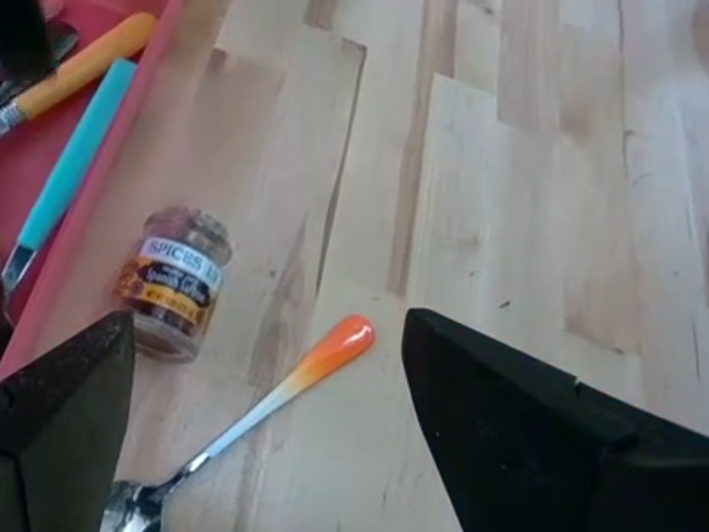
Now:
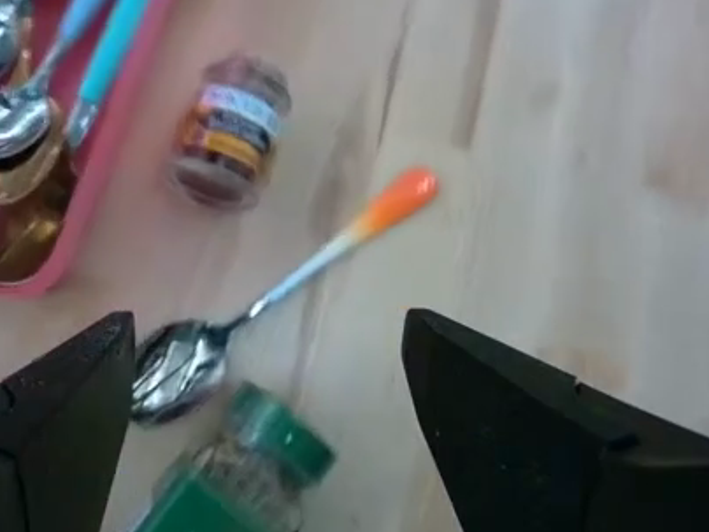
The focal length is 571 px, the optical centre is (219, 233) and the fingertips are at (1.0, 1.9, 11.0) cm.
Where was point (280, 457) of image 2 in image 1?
out of view
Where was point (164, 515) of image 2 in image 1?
out of view
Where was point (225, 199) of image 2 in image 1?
[164, 351]
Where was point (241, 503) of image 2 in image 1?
out of view
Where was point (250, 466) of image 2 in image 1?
out of view
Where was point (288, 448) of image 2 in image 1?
out of view
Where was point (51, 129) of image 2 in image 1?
out of view
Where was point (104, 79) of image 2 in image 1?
[44, 226]
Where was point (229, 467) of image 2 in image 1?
out of view
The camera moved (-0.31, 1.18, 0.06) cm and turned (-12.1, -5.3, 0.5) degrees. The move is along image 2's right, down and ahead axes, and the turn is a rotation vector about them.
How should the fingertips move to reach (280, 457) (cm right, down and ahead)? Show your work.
In image 1: out of view, so can't triangulate
Depth ~ 18.9 cm
Right of the camera = (x - centre x) * depth / focal length = (280 - 219) * 18.9 / 571 = 2.0 cm
Down from the camera = (y - centre y) * depth / focal length = (457 - 233) * 18.9 / 571 = 7.4 cm
Offset = (right, down, depth) - fingertips = (2.0, 7.4, 18.9) - (1.0, 1.9, 11.0) = (1.0, 5.5, 7.9) cm
Between the fingers? no
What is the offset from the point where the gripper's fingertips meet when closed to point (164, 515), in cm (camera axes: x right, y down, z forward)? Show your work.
In image 1: out of view, so can't triangulate
Depth ~ 18.0 cm
Right of the camera = (x - centre x) * depth / focal length = (164 - 219) * 18.0 / 571 = -1.7 cm
Down from the camera = (y - centre y) * depth / focal length = (515 - 233) * 18.0 / 571 = 8.9 cm
Offset = (right, down, depth) - fingertips = (-1.7, 8.9, 18.0) - (1.0, 1.9, 11.0) = (-2.7, 7.0, 7.0) cm
Between the fingers? no
